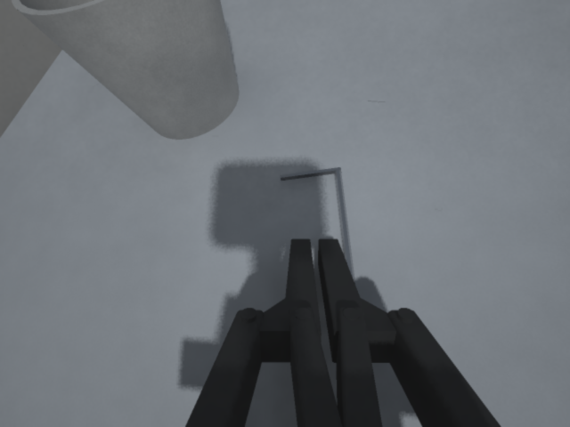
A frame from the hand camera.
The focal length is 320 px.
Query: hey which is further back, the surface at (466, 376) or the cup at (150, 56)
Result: The cup at (150, 56)
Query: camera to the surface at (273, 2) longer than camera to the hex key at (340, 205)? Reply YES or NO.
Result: YES
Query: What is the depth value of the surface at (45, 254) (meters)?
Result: Approx. 0.174 m
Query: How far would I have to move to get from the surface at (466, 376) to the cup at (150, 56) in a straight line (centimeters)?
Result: Approx. 17.6 cm
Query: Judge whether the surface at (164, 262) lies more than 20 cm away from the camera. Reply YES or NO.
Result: NO
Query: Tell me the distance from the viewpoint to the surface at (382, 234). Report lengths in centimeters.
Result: Approx. 14.0 cm
